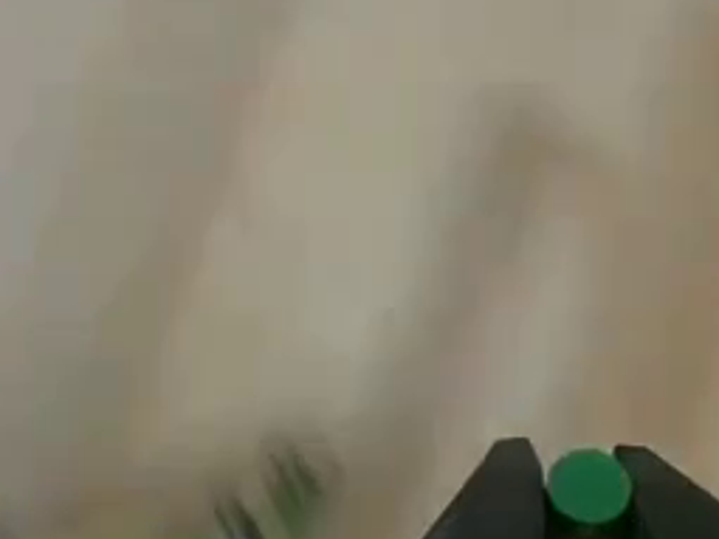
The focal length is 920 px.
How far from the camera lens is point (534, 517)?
0.08 metres

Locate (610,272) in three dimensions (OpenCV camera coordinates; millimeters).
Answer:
(64, 1, 228)

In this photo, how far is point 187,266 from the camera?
0.707 ft

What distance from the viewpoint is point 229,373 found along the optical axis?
0.21m

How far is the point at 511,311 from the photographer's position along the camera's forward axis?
0.732 ft

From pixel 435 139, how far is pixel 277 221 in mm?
43

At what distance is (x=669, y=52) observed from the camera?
23.7cm

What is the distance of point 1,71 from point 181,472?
97 mm

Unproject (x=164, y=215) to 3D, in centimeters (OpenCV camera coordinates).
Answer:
(-4.3, -1.2, 21.6)

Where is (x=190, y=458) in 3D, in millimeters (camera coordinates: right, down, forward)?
(-37, 43, 210)

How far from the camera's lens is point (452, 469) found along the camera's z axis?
8.53 inches

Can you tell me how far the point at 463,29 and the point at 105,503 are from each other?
0.459 feet

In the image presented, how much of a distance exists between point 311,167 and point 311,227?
0.046 feet

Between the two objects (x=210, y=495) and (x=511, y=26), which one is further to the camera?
(x=511, y=26)

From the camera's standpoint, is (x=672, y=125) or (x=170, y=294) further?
(x=672, y=125)

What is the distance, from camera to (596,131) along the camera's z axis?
0.760ft

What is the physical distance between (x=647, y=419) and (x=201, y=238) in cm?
11.8

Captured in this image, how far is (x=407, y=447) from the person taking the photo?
216 millimetres

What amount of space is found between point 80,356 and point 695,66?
0.556 feet

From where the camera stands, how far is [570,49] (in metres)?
0.23
